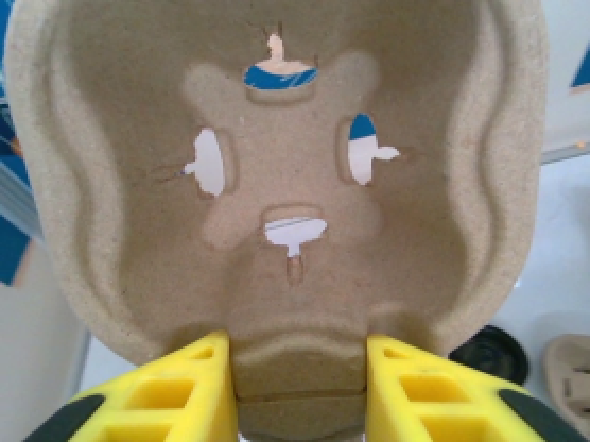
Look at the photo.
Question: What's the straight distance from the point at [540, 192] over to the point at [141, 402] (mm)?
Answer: 739 mm

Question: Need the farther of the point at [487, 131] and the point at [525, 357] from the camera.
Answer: the point at [525, 357]

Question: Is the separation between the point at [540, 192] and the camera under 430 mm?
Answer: no

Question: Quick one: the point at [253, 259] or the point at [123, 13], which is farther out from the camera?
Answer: the point at [253, 259]

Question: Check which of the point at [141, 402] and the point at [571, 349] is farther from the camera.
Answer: the point at [571, 349]

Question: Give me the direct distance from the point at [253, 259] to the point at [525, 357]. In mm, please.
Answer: 475 mm

